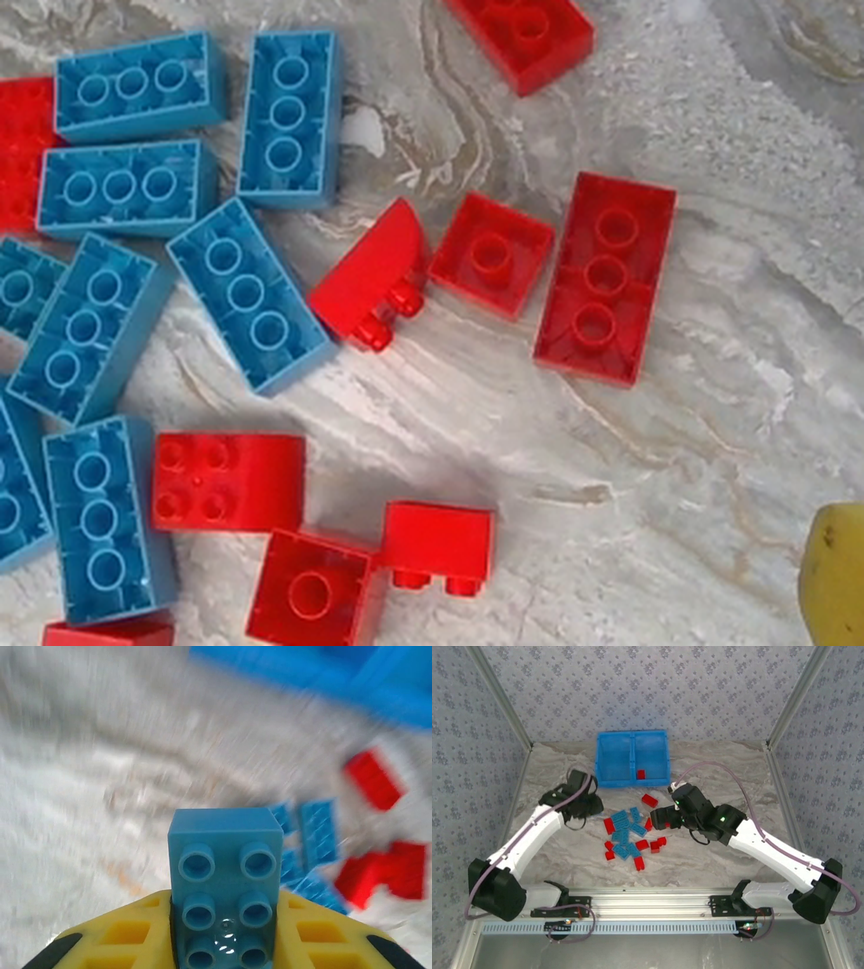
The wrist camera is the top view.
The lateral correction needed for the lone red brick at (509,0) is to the right.
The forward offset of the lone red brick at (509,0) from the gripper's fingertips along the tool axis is 26.0 cm.
